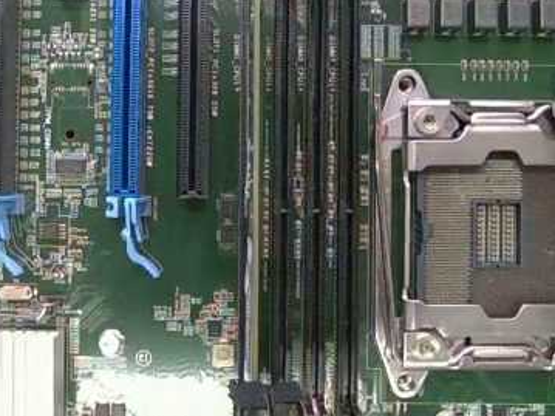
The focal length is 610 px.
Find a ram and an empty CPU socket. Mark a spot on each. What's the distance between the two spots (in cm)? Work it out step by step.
Ram: pixel (251, 153), depth ≈ 19.5 cm
Empty CPU socket: pixel (503, 238), depth ≈ 19.3 cm
Gap across the image ≈ 8.5 cm
Depth gap = 19.5 - 19.3 = 0.2 cm
Straight-line distance = sqrt(gap across the image^2 + depth gap^2) = sqrt(8.5^2 + 0.2^2) = 8.5 cm
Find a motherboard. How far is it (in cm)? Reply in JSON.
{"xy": [68, 308], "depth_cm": 19.6}
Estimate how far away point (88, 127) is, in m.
0.20
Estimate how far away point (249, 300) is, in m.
0.19
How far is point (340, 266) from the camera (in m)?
0.19
